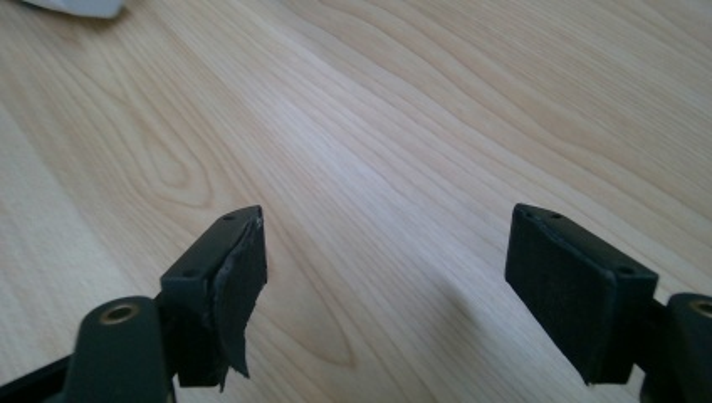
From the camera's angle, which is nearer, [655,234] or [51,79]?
[655,234]

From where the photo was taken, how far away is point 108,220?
133 millimetres

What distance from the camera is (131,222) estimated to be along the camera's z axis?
5.25 inches

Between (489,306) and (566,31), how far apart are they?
0.149 meters

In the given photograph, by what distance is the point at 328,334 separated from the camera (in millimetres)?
117

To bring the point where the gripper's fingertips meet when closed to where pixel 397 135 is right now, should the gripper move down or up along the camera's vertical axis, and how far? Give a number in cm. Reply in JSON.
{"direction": "up", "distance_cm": 3.4}

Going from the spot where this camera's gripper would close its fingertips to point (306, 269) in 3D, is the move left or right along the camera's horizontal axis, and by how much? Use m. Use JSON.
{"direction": "left", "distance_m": 0.026}

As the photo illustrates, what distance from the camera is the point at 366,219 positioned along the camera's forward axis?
135 millimetres

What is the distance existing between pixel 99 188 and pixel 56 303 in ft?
0.141

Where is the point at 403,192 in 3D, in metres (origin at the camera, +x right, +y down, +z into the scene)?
(0.019, -0.003, 0.141)

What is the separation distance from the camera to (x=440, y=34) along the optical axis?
0.593 feet

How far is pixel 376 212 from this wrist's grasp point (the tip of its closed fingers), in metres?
0.025

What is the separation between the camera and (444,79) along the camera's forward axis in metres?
0.167

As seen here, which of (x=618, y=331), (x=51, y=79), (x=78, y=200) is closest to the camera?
(x=618, y=331)

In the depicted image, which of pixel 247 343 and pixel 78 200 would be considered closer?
pixel 247 343

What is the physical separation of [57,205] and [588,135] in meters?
0.214

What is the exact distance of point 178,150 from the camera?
0.148 meters

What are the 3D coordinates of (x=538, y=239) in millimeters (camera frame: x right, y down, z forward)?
(42, 9, 84)

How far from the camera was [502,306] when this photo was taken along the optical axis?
0.401ft

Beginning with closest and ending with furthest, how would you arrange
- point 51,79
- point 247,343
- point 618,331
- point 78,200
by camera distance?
1. point 618,331
2. point 247,343
3. point 78,200
4. point 51,79

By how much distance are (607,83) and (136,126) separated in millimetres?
211

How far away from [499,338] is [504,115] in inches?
3.68

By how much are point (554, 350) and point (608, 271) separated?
6.6 centimetres

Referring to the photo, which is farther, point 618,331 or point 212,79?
point 212,79

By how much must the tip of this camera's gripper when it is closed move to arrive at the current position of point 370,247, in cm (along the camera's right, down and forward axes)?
(-0.4, 1.0, 1.8)

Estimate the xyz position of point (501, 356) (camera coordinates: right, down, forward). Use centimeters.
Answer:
(4.6, 4.9, 11.5)

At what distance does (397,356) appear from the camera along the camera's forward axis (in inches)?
4.51
